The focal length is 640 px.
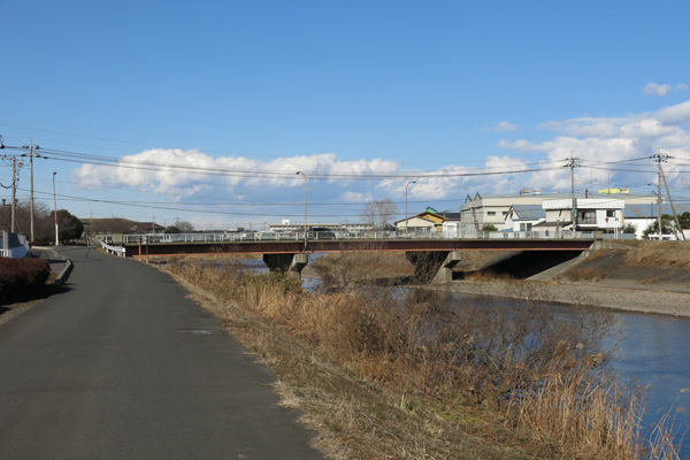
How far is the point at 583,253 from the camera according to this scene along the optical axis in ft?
224

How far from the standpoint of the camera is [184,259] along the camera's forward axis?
3142 inches

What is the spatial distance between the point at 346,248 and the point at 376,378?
158 feet

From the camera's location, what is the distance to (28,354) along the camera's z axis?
491 inches

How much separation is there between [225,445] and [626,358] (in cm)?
2049

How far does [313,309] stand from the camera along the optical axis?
20.0 m

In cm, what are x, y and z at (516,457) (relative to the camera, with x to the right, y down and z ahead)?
(219, 289, 809)

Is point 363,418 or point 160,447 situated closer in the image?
point 160,447

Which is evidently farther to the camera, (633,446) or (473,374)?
(473,374)

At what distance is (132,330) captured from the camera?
52.6ft

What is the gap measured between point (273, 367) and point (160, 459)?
4950 mm

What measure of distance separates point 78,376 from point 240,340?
4448mm

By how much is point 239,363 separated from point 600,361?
453 inches

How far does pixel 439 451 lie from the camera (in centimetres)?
705

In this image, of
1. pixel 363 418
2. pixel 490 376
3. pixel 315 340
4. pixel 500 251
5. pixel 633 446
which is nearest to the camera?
pixel 363 418

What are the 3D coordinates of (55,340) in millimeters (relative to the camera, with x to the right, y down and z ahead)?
(-6468, 2482, 14219)

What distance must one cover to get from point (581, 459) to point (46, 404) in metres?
7.53

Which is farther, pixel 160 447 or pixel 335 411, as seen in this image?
pixel 335 411

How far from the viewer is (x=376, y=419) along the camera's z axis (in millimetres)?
8211

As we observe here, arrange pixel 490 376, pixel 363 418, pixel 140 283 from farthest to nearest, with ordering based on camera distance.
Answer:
pixel 140 283 → pixel 490 376 → pixel 363 418

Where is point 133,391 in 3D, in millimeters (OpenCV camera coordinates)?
(-3101, 2375, 9344)

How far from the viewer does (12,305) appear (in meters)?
21.7

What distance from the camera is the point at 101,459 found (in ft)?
20.9
